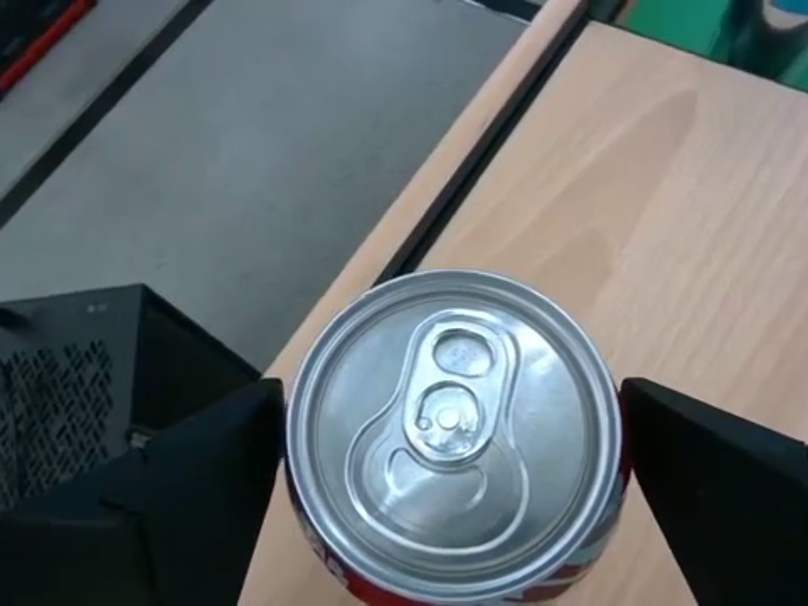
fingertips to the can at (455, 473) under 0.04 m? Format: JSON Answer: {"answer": true}
